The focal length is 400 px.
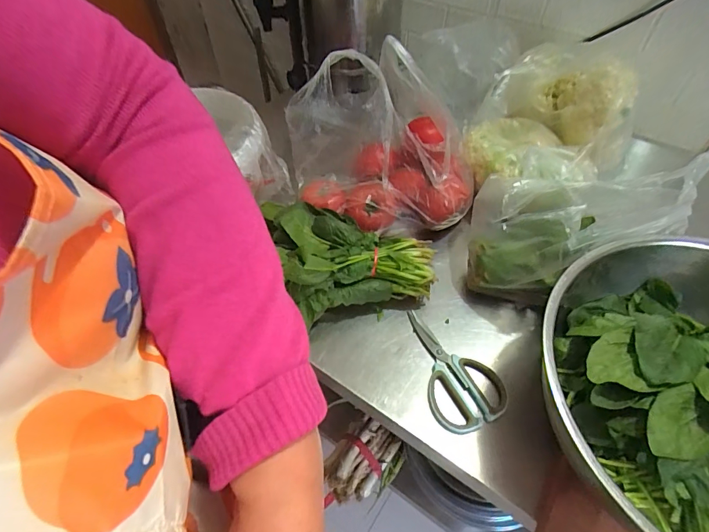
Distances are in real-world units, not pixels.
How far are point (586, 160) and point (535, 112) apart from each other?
0.590ft

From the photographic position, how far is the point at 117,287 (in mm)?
206

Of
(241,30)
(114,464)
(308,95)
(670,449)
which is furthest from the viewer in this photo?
(241,30)

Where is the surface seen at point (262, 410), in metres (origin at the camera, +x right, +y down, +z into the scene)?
(-0.046, 0.072, 0.202)

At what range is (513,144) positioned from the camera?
0.68 meters

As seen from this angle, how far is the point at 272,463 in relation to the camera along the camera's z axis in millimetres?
203

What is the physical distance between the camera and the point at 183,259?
0.21m

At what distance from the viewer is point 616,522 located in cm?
42.7

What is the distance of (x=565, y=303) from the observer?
53.3 centimetres

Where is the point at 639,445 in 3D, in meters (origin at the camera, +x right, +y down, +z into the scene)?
(0.284, 0.179, 0.404)

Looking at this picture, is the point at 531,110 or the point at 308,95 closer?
the point at 308,95

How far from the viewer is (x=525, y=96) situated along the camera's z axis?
0.74 m

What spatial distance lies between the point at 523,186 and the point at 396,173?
0.737 ft

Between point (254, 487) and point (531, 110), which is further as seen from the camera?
point (531, 110)

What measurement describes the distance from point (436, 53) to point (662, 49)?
0.42 m

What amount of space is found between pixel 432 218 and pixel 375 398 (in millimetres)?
306

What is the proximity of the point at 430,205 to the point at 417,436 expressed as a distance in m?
0.35

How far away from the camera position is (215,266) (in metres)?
0.21

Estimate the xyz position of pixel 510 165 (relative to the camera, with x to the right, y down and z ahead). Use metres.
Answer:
(0.252, -0.163, 0.657)

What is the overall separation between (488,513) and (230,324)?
0.88m

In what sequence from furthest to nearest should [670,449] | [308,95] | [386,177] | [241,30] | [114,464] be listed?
[241,30] → [386,177] → [308,95] → [670,449] → [114,464]

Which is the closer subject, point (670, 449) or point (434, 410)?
point (670, 449)

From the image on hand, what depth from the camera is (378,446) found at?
103.6cm
